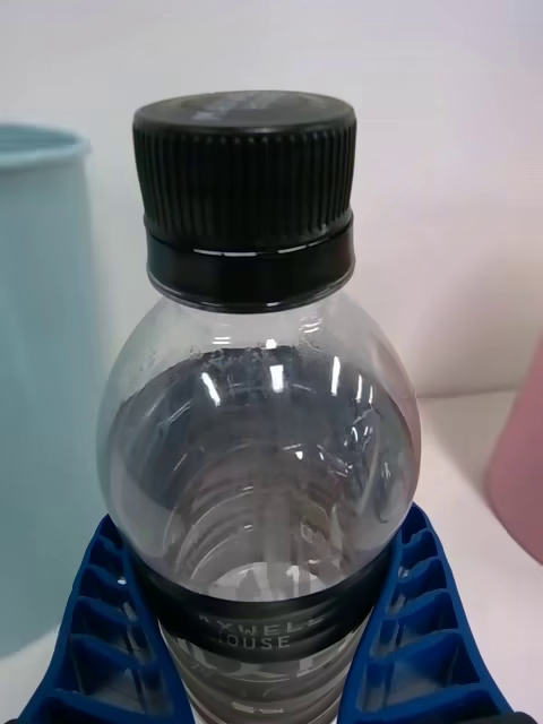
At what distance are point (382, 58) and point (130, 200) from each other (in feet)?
0.588

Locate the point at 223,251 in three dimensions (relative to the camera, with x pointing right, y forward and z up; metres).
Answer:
(-0.007, 0.066, 0.017)

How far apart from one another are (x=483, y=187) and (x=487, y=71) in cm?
7.5

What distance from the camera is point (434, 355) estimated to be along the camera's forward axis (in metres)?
0.409

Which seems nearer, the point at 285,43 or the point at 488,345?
the point at 285,43

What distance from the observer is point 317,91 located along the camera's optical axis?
0.892ft

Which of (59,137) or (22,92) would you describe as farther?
(22,92)

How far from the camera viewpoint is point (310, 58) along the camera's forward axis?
0.859ft

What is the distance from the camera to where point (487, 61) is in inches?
11.23

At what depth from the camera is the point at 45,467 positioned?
0.186 meters

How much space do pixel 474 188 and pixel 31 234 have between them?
12.16 inches

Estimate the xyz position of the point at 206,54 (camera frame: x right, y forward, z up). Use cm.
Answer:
(-3.6, 25.0, 17.5)

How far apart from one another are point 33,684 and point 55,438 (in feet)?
0.395

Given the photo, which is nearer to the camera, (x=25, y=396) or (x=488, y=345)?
(x=25, y=396)

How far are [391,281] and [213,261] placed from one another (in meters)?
0.312

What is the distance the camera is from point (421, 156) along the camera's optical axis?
30.8cm

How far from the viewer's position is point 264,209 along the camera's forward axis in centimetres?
6.3

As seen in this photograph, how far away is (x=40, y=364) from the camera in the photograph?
0.548 ft

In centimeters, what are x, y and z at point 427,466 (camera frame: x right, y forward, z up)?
(12.6, 35.6, -8.2)

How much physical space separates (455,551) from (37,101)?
0.371 m

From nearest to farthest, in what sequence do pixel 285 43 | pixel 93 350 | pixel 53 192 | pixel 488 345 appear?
pixel 53 192, pixel 93 350, pixel 285 43, pixel 488 345

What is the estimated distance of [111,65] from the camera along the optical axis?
0.243 metres

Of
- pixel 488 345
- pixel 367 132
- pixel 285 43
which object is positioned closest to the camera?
pixel 285 43
